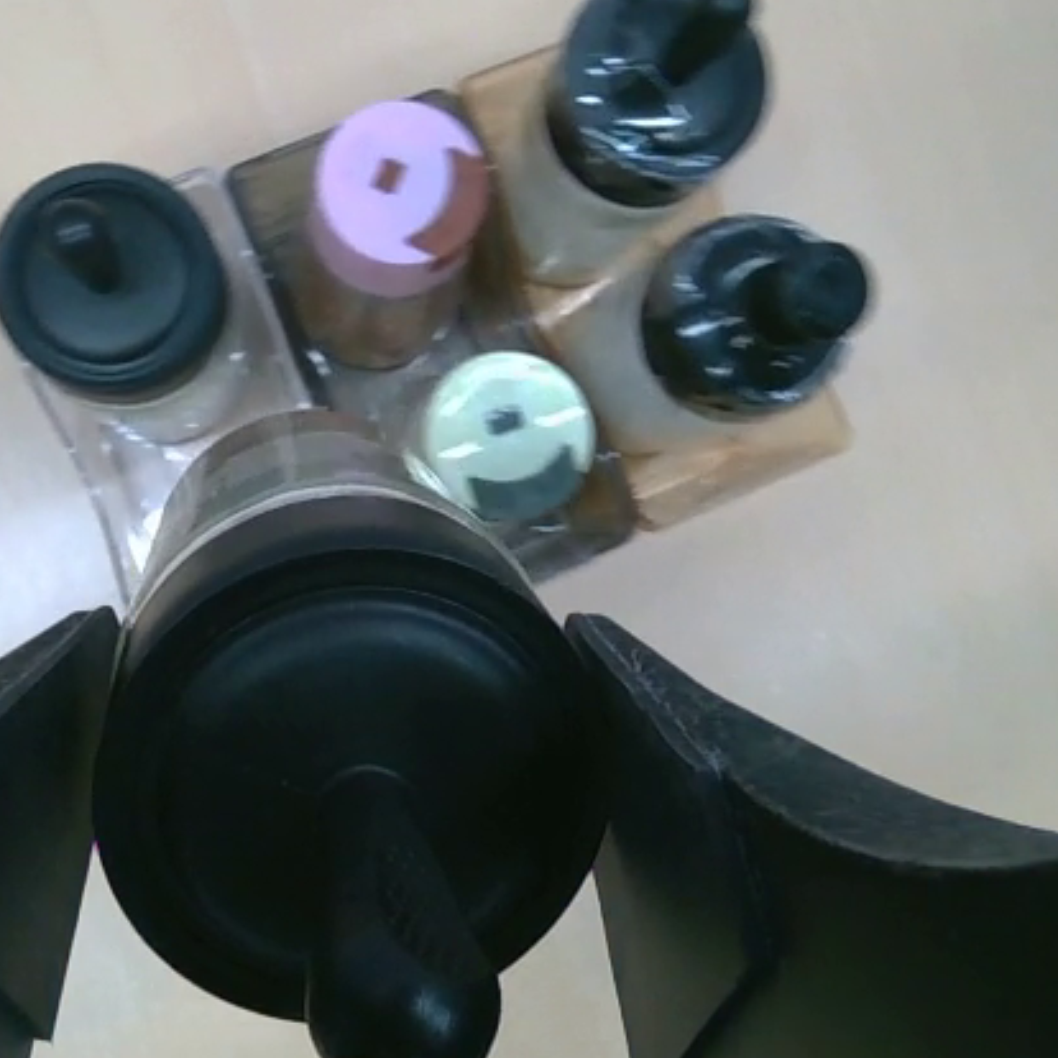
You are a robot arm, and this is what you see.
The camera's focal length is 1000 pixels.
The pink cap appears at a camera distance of 27.2cm.
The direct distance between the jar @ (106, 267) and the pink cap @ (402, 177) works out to 8.4cm.
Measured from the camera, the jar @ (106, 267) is 25.0cm away.
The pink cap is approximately 4.6cm in width.
